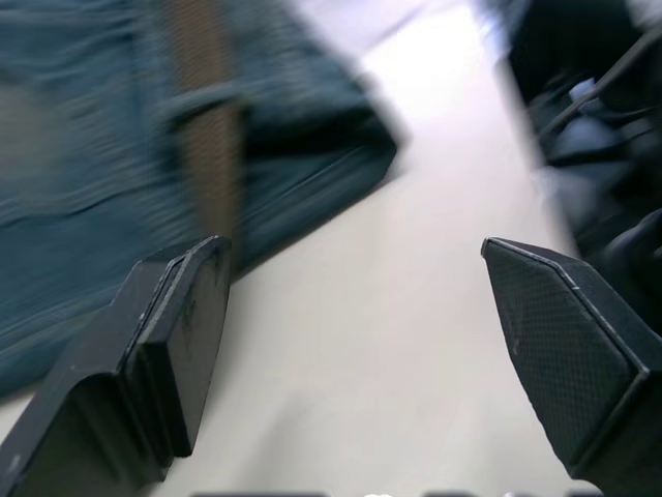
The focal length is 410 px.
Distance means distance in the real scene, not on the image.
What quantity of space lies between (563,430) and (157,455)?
0.069 m

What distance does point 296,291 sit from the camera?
7.25 inches

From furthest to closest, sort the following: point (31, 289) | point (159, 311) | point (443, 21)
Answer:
1. point (443, 21)
2. point (31, 289)
3. point (159, 311)

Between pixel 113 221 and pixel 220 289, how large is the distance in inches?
5.06

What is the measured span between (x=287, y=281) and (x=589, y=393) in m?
0.138

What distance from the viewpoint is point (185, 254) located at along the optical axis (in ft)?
0.246

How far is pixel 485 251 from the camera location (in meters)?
0.100

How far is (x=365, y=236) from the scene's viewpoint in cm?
20.5

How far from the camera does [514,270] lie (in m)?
0.085

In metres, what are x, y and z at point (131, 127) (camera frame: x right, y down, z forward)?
(-0.109, -0.066, 0.222)

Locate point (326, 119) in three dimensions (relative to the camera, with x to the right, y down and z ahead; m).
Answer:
(-0.002, -0.066, 0.209)

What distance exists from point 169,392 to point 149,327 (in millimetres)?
11

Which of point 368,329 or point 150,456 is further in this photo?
point 368,329

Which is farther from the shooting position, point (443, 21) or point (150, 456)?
point (443, 21)

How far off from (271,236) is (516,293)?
0.132 meters

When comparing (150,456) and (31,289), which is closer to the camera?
(150,456)

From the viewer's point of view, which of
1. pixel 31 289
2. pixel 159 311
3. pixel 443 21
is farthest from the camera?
pixel 443 21

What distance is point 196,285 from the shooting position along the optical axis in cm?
7.0

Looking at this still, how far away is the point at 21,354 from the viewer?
15.9cm

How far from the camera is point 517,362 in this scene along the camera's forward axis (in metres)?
0.084

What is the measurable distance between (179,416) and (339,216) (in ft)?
0.516

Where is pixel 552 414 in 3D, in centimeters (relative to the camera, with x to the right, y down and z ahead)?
(4.0, 3.0, 7.2)

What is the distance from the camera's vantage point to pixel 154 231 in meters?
0.186
